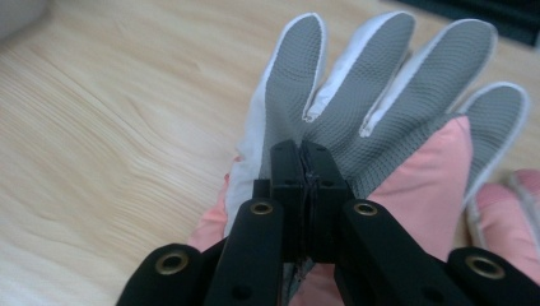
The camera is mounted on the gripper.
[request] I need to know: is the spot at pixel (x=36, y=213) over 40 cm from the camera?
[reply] no
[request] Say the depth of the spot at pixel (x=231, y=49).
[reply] 25.3 cm
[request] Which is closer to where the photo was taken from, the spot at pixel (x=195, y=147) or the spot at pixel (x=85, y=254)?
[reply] the spot at pixel (x=85, y=254)
